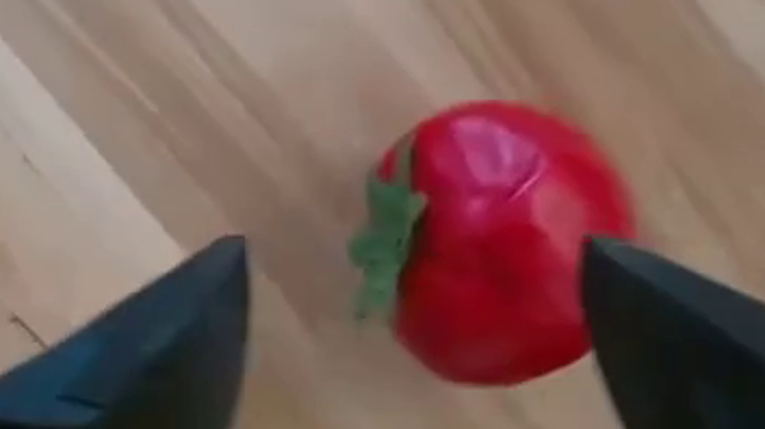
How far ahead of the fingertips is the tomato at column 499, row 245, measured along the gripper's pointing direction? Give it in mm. 35 mm
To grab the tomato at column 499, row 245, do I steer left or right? right
